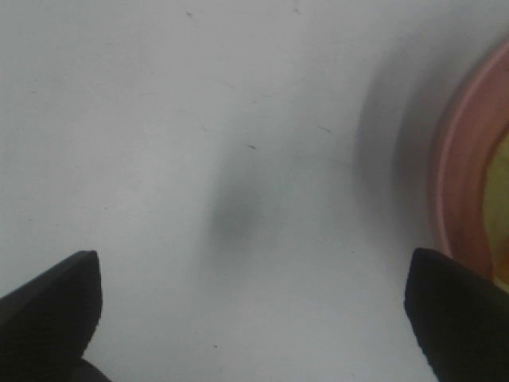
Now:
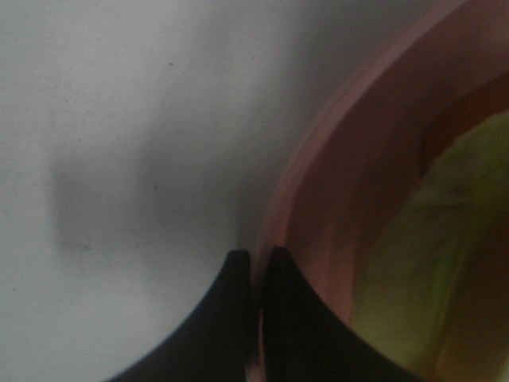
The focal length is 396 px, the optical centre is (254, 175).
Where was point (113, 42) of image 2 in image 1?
[370, 22]
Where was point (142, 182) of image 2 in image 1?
[366, 96]
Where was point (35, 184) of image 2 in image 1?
[313, 87]
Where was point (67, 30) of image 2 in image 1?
[351, 14]
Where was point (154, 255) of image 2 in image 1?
[363, 141]
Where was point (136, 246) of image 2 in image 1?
[354, 133]
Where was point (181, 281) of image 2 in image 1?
[374, 160]
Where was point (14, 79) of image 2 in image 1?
[321, 33]
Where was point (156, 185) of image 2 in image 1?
[373, 98]
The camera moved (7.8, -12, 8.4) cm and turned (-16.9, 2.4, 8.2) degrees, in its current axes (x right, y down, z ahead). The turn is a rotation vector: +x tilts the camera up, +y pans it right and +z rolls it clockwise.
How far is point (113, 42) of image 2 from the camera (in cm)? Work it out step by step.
Match in image 1: (370, 22)
Lens distortion: small
Without the rotation = (370, 22) rotated by (16.9, -2.4, -8.2) degrees = (336, -149)
Shift in x = 336 - 113 = 223 px
Pixels from centre = 336 - 254 = 82 px
Depth = (focal length × move right - pixels from centre × move ahead) / shift = (396 × 7.8 - 82 × 8.4) / 223 = (3088.8 - 688.8) / 223 = 2400 / 223 = 10.8 cm
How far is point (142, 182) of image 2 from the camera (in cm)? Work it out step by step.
Match in image 1: (366, 96)
Lens distortion: small
Without the rotation = (366, 96) rotated by (16.9, -2.4, -8.2) degrees = (338, -52)
Shift in y = -52 - 182 = -234 px
Pixels from centre = -52 - 175 = -227 px
Depth = (focal length × move down - pixels from centre × move ahead) / shift = (396 × (-12) - (-227) × 8.4) / (-234) = (-4752 - (-1906.8)) / (-234) = -2845.2 / (-234) = 12.2 cm
